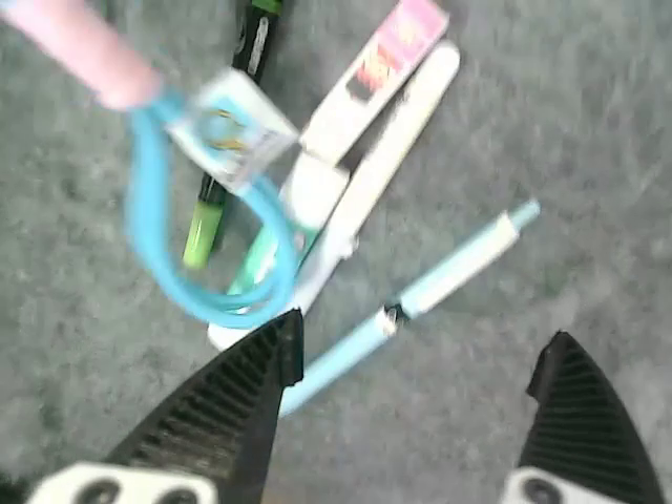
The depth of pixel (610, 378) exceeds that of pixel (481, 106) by 0.035 m.
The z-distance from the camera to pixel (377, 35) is 0.154 m.
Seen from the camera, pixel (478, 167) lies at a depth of 0.181 m.
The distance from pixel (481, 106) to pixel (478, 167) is 0.022 m.
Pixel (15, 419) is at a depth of 0.221 m.
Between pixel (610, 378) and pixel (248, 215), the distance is 0.172 m.
